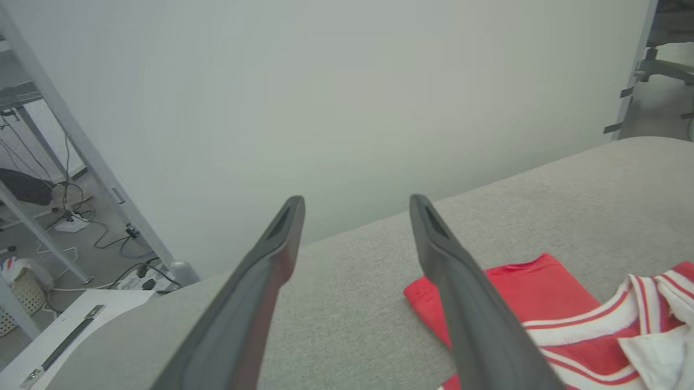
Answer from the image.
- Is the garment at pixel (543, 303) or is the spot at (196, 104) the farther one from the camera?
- The spot at (196, 104).
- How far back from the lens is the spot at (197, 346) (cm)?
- 5.6 cm.
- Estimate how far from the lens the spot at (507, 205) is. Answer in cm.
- 36.2 cm.
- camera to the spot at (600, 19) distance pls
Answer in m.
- 0.490 m.
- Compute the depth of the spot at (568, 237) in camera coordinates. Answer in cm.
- 28.7 cm.
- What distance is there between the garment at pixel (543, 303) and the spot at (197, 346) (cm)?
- 27.2 cm.
